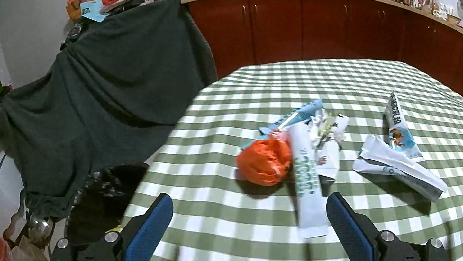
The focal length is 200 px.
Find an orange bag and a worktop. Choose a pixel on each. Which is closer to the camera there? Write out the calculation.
Orange bag: at (264, 163), depth ~ 15.0 cm
Worktop: at (362, 84), depth ~ 32.2 cm
Compare the depths: 15.0 < 32.2
Closer to the camera: orange bag
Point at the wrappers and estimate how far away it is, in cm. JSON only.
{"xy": [396, 163], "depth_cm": 14.1}
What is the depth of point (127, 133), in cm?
119.9
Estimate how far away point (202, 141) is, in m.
0.22
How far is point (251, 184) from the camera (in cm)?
17.4
